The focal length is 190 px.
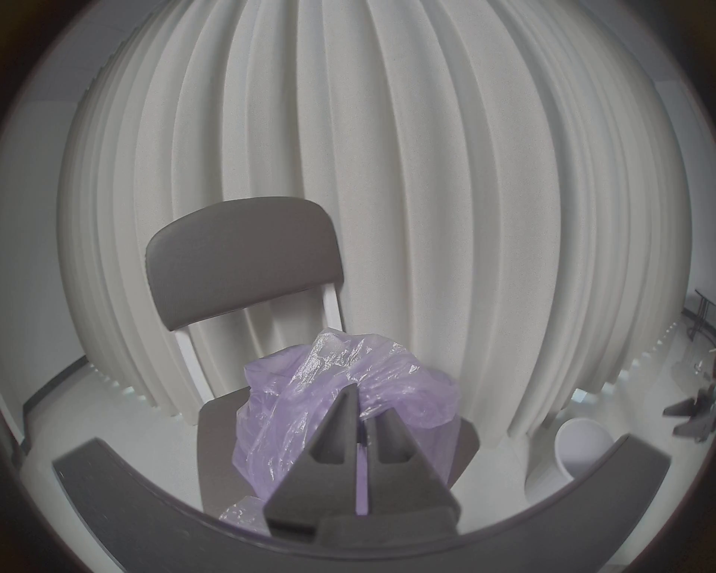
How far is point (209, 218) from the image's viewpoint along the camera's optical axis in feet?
0.937

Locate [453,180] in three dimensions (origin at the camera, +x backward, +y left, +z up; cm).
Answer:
(-29.4, -17.1, 19.0)

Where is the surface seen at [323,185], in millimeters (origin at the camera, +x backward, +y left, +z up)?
(-400, 77, 230)

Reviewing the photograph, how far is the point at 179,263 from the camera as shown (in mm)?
257

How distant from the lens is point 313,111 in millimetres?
342

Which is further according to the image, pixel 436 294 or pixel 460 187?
pixel 436 294

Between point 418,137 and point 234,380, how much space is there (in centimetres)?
74.9

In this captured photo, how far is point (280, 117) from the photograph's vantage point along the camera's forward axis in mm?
333

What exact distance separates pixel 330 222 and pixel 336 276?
0.398ft

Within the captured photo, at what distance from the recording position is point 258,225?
13.53 inches

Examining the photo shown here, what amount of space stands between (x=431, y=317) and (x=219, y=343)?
0.533 meters

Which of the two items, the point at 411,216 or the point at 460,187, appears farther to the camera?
the point at 411,216

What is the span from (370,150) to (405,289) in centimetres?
30.8

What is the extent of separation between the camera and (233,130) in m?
0.320

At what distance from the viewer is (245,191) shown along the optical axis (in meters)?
0.353

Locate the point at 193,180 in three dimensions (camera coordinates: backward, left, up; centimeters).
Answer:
(-33.4, 38.9, 25.4)

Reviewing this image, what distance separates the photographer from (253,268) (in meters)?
0.343

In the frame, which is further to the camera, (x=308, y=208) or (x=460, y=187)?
(x=308, y=208)

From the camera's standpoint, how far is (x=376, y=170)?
1.141ft

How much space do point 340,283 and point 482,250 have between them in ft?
1.132

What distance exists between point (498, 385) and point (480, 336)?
162 mm
